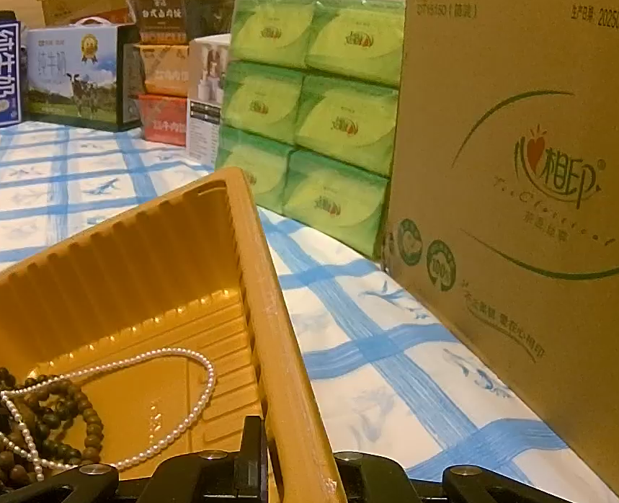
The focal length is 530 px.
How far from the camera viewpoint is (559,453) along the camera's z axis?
288mm

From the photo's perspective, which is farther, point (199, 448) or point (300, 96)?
point (300, 96)

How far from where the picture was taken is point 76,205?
1.967ft

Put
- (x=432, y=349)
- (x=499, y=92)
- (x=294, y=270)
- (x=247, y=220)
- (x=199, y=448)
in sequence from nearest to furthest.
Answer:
(x=199, y=448)
(x=247, y=220)
(x=499, y=92)
(x=432, y=349)
(x=294, y=270)

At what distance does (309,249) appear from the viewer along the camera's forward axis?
528 mm

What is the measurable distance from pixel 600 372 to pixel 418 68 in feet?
0.90

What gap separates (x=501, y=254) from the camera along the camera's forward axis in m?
0.35

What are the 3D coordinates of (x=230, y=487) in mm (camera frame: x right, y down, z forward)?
(-14, 42, 89)

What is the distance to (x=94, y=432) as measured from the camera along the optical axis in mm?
220

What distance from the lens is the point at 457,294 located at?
1.329ft

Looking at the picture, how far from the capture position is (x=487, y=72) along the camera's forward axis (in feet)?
1.10

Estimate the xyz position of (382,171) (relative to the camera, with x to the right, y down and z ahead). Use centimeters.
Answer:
(6.9, -7.6, 50.2)

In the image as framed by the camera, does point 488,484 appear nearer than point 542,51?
Yes

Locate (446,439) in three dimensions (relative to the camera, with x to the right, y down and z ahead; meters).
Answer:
(0.081, 0.109, 0.295)

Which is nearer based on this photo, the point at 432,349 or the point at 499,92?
the point at 499,92

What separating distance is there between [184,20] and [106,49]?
0.20m

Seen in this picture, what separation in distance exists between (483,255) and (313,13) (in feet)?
1.06

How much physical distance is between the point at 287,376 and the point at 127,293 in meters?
0.20

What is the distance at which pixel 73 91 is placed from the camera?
3.121 feet

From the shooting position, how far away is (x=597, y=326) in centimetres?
27.3

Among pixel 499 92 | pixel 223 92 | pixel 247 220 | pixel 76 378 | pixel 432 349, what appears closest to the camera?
pixel 247 220

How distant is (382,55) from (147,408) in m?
0.38

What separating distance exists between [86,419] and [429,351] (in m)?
0.24
